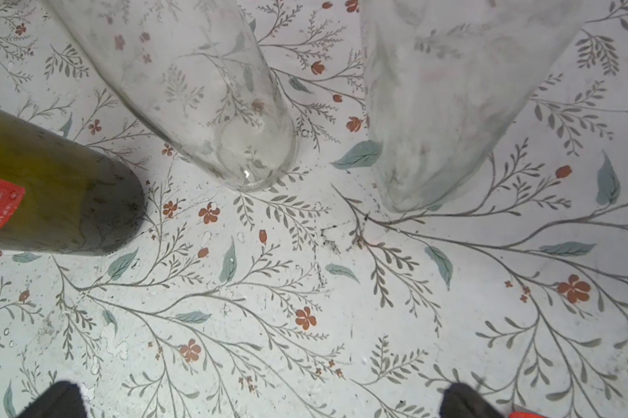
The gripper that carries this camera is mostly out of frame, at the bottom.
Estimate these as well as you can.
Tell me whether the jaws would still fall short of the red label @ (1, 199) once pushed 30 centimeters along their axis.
Nope
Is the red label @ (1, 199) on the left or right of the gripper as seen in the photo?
Left!
